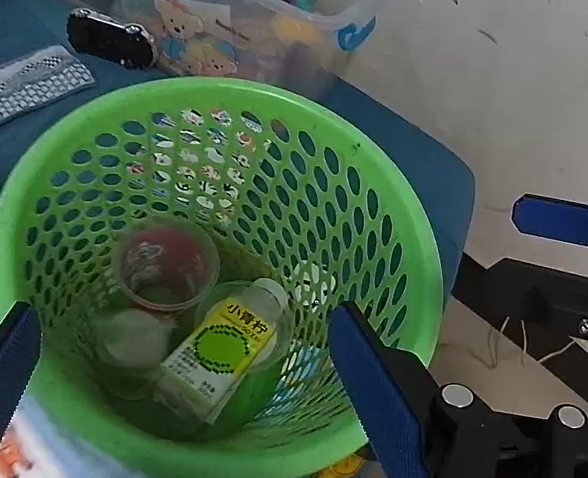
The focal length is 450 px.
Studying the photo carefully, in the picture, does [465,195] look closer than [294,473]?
No

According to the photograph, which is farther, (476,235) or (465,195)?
(476,235)

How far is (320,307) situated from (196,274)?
0.116 metres

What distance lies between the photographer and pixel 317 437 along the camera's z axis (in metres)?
0.207

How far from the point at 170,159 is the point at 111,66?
0.495 metres

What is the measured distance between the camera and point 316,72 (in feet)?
2.186

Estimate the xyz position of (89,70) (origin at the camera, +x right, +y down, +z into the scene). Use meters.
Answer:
(-0.350, -0.296, 0.682)

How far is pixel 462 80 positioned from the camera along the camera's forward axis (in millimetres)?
770

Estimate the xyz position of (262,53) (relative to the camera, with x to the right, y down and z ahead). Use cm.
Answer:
(-3.8, -27.0, 61.6)

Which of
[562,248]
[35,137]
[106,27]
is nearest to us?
[35,137]

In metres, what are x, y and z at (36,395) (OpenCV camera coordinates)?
(-0.111, 0.075, 0.169)

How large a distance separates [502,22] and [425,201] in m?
0.347

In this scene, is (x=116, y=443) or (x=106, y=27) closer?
(x=116, y=443)

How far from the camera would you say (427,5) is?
70.6cm

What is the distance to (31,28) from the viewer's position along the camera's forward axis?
73.3cm

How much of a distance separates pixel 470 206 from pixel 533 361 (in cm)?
63.4

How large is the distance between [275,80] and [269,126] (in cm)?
34.6

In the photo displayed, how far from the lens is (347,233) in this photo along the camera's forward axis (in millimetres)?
354

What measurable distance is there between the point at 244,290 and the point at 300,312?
65mm

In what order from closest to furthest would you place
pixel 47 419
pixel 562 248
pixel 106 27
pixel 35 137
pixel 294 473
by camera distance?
pixel 47 419 < pixel 294 473 < pixel 35 137 < pixel 106 27 < pixel 562 248

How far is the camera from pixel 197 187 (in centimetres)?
37.9

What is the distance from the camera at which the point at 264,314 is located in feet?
1.273

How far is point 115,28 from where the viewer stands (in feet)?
2.189
